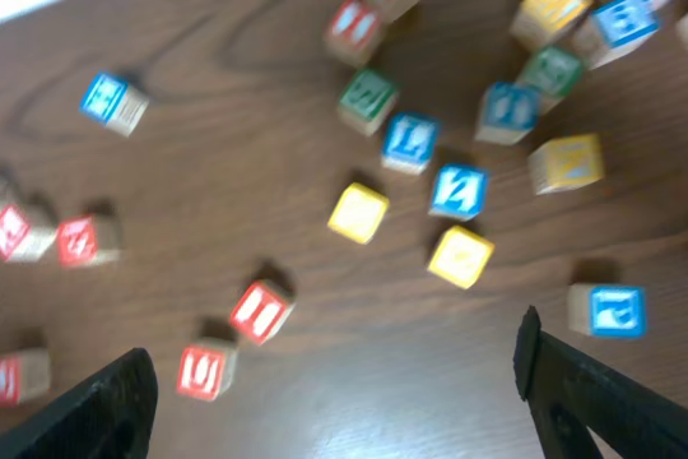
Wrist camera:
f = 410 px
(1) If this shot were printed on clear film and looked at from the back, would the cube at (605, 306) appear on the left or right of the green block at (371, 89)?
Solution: left
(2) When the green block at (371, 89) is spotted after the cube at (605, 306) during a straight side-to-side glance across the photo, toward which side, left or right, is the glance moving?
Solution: left
